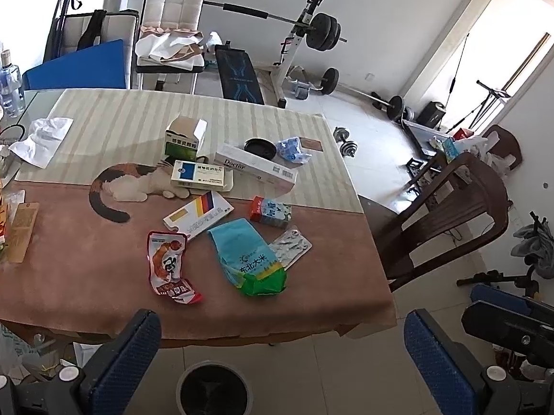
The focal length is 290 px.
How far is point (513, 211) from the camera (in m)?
1.71
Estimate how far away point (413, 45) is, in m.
2.38
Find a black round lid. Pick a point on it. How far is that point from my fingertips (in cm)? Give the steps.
Where the fingertips would meet: pixel (279, 298), depth: about 13.1 cm
Black round lid: pixel (259, 147), depth: about 78.3 cm
Forward = object depth - fingertip depth = 78.3 - 13.1 = 65.2 cm
Right of the fingertips: about -5.7 cm
Down from the fingertips: about -24.0 cm
Total distance = sqrt(forward^2 + right^2 + down^2) = sqrt(65.2^2 + (-5.7)^2 + (-24.0)^2) = 69.7 cm
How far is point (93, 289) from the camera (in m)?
0.44
